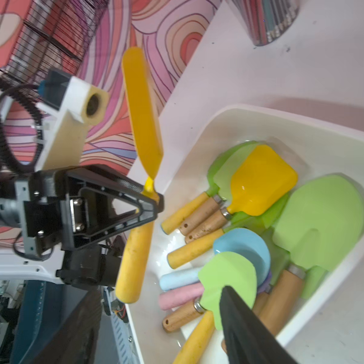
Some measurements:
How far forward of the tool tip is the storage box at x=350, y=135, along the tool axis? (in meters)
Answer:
0.118 meters from the fingertips.
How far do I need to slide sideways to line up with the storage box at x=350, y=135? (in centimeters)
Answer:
I'd say 17.0 centimeters to the right.
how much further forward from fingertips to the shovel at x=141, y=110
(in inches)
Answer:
The shovel at x=141, y=110: 3.7 inches.
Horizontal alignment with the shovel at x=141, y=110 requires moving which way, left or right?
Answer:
Left.
